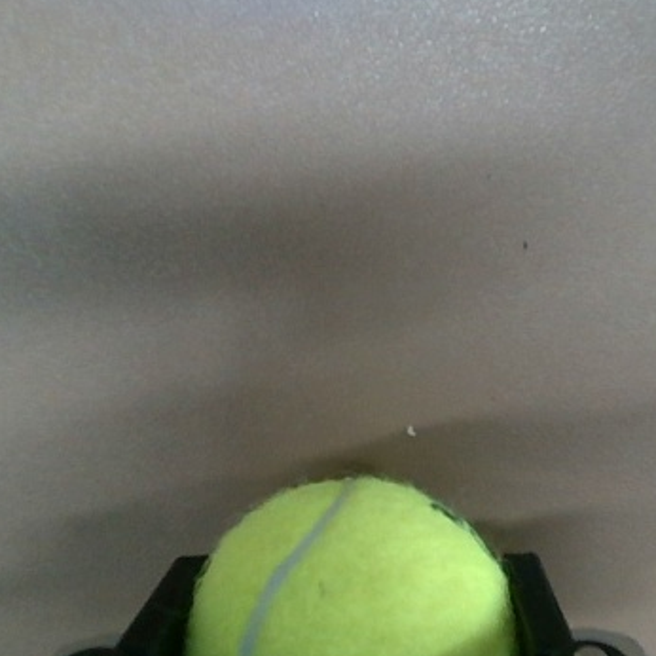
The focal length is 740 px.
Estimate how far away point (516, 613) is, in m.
0.135
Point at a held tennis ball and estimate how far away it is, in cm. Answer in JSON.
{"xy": [351, 626], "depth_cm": 11.7}
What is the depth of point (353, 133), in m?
0.140
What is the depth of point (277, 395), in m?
0.156
